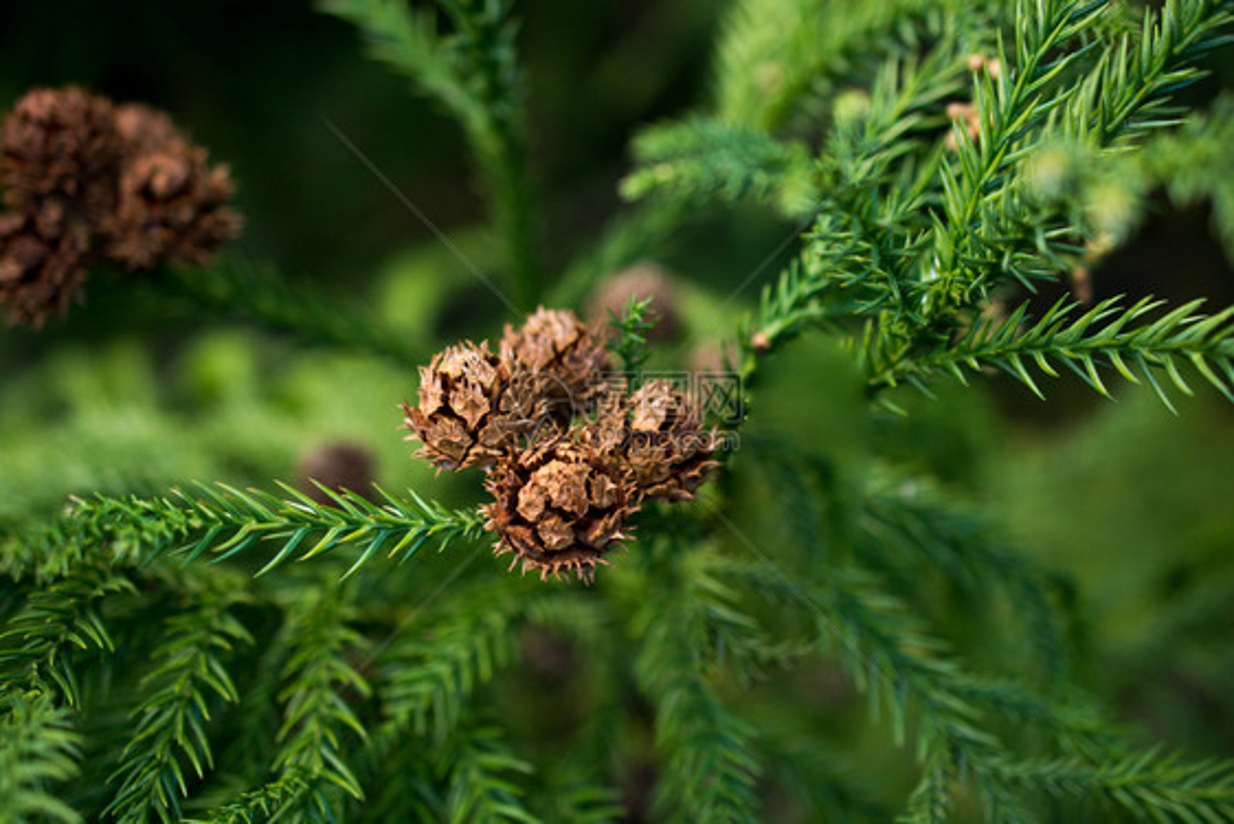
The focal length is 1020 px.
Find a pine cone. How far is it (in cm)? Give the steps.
Location: (558, 506)
Opposite edges: (486, 508), (635, 504)
Size in pixels = √((635 − 486)² + (508 − 504)²) = 149 px
Physical size ≈ 1.8 cm
Depth = focal length × physical size / size in pixels = 1020 × 1.8 / 149 = 12.3 cm
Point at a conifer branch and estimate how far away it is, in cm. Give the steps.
Location: (251, 528)
Opposite edges: (27, 541), (479, 524)
Size in pixels = √((479 − 27)² + (541 − 524)²) = 452 px
Physical size ≈ 5.9 cm
Depth = focal length × physical size / size in pixels = 1020 × 5.9 / 452 = 13.3 cm
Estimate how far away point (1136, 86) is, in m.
0.13
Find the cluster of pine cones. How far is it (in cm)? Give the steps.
Location: (558, 440)
Opposite edges: (420, 376), (690, 497)
Size in pixels = √((690 − 420)² + (497 − 376)²) = 296 px
Physical size ≈ 3.8 cm
Depth = focal length × physical size / size in pixels = 1020 × 3.8 / 296 = 13.1 cm
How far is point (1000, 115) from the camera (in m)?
0.14
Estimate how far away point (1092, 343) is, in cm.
12.9
